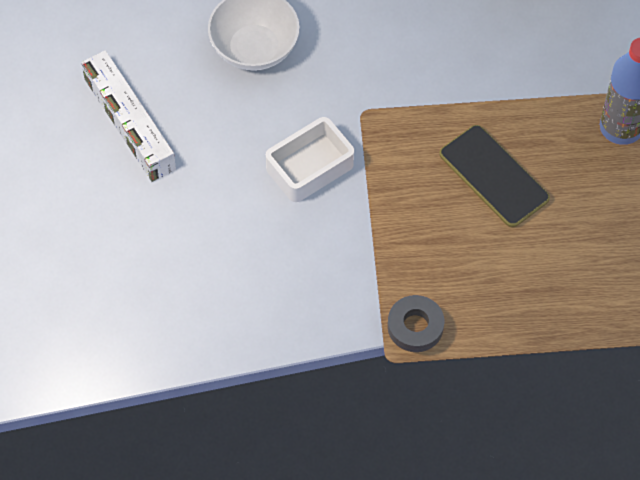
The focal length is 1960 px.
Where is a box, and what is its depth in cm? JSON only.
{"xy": [128, 116], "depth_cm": 256.0}
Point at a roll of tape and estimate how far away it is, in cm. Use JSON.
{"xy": [415, 309], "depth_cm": 245.8}
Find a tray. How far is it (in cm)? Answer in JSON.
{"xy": [309, 159], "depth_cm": 257.8}
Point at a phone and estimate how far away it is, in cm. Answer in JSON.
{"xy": [494, 175], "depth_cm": 256.0}
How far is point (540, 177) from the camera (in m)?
2.57
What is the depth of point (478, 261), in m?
2.51
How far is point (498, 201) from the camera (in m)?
2.54
